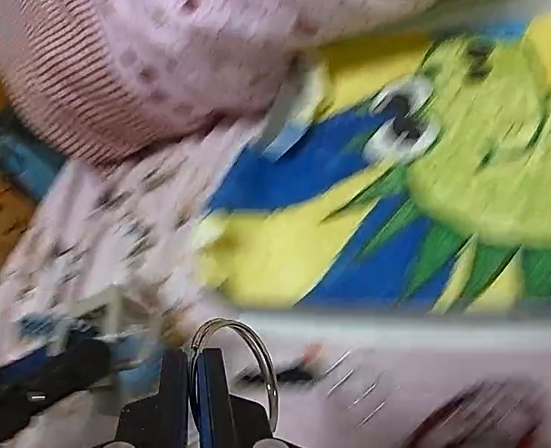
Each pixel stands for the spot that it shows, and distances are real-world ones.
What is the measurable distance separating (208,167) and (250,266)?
0.16 m

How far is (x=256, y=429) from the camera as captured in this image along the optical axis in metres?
0.09

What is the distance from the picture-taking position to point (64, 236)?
21.34 inches

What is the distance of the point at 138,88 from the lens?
41.7 cm

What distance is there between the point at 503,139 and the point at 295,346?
0.18 m

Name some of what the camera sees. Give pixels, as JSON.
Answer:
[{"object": "thin metal key ring", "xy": [260, 359]}]

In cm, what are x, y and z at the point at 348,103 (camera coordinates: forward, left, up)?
(37.6, -6.3, 10.1)

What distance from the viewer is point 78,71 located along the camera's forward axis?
43.0 centimetres

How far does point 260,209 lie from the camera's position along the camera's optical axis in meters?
0.34

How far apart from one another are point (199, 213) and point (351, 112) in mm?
161

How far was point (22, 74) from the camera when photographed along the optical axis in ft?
1.59

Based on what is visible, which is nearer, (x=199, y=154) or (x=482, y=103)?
(x=482, y=103)

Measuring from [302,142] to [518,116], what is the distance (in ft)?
0.59

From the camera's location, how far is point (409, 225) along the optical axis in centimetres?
27.0

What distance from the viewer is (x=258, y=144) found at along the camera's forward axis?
0.36m

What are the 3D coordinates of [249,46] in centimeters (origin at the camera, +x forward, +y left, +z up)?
(35.4, 1.7, 14.4)

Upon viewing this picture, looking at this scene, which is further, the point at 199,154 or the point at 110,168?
the point at 110,168

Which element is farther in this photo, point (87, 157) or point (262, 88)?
point (87, 157)
